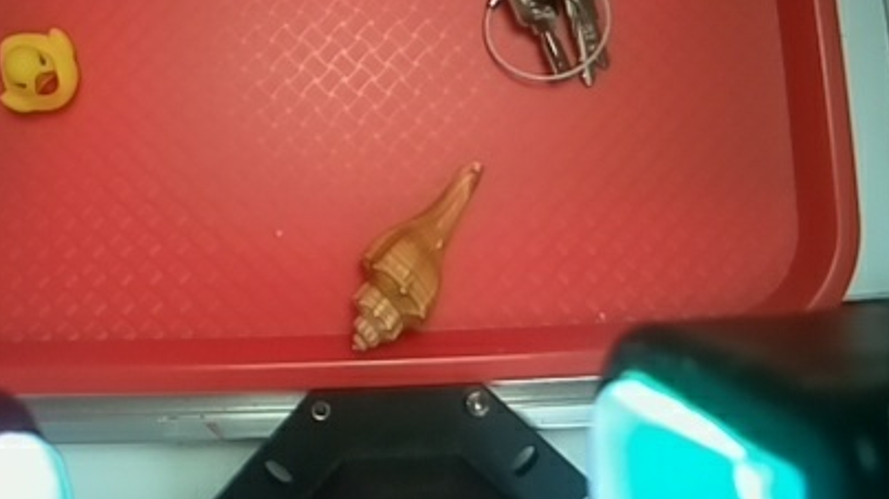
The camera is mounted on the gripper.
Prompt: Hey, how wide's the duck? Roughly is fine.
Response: about 3 cm

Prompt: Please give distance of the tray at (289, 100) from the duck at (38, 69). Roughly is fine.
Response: about 10 cm

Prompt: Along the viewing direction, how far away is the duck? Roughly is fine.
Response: about 28 cm

